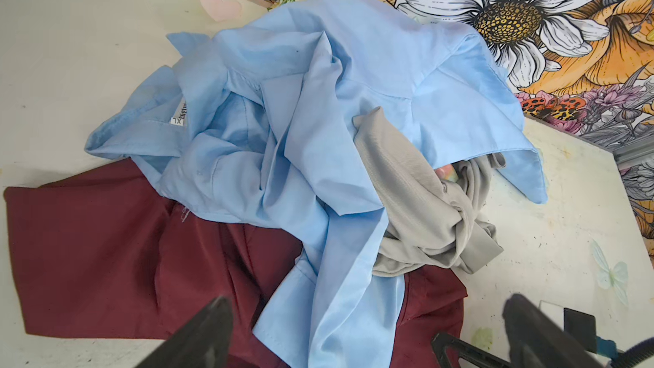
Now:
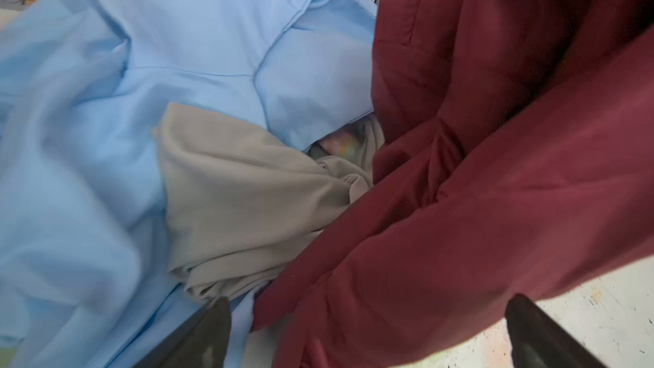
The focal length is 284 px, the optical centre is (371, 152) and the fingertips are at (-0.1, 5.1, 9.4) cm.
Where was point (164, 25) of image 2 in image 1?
[363, 53]
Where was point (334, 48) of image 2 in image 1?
[460, 91]
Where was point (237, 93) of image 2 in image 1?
[401, 113]
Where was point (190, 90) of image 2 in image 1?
[373, 104]
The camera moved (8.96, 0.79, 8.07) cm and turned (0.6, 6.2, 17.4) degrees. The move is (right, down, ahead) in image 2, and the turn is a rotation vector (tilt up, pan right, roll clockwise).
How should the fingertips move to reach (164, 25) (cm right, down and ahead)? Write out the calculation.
Match in image 1: (363, 53)
Lens distortion: small
Corrected for the turn = (363, 53) rotated by (-0.6, -6.2, -17.4) degrees = (303, 67)
Shift in x = 303 - 164 = 139 px
Pixels from centre = 303 - 371 = -68 px
Depth = (focal length * move right - pixels from centre * move ahead) / shift = (284 * 8.96 - (-68) * 8.07) / 139 = (2544.64 - (-548.76)) / 139 = 3093.4 / 139 = 22.3 cm
Right of the camera: about -16.2 cm
Down from the camera: about -9.3 cm
Offset = (right, down, depth) - fingertips = (-16.2, -9.3, 22.3) - (-0.1, 5.1, 9.4) = (-16.1, -14.4, 12.9) cm
Would the fingertips close on that exact spot? no
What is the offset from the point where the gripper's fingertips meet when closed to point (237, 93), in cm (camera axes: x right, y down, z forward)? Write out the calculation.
Match in image 1: (401, 113)
Lens distortion: small
Corrected for the turn = (401, 113) rotated by (-0.6, -6.2, -17.4) degrees = (358, 114)
Shift in x = 358 - 237 = 121 px
Pixels from centre = 358 - 371 = -13 px
Depth = (focal length * move right - pixels from centre * move ahead) / shift = (284 * 8.96 - (-13) * 8.07) / 121 = (2544.64 - (-104.91)) / 121 = 2649.55 / 121 = 21.9 cm
Right of the camera: about -10.2 cm
Down from the camera: about -4.2 cm
Offset = (right, down, depth) - fingertips = (-10.2, -4.2, 21.9) - (-0.1, 5.1, 9.4) = (-10.1, -9.3, 12.5) cm
Would the fingertips close on that exact spot? no
